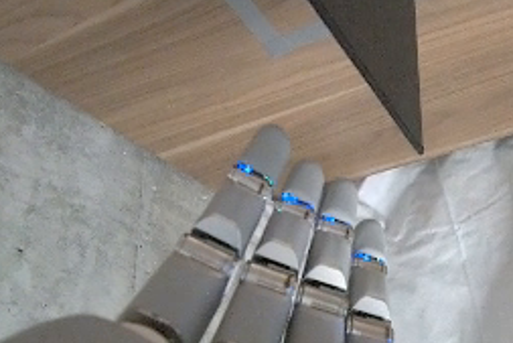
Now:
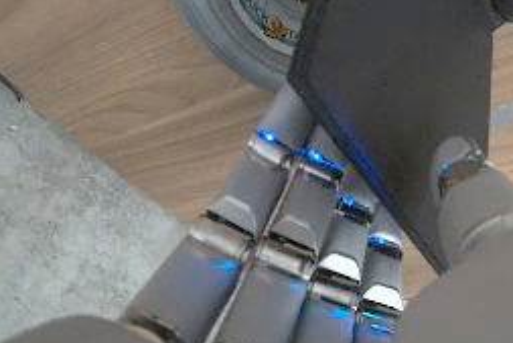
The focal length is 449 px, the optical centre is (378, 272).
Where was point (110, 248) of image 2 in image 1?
[56, 165]
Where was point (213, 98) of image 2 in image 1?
out of view
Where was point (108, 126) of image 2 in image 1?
[28, 36]
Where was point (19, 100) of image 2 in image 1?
out of view
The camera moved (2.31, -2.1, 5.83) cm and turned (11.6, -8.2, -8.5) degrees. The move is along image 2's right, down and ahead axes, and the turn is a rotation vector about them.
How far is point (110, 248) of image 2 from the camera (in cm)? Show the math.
Same point in image 1: (56, 165)
Lens distortion: small, but non-square pixels can throw off triangulation
Depth ≈ 44.1 cm
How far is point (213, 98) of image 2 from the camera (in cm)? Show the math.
Same point in image 1: out of view, so can't triangulate
Depth ≈ 35.2 cm
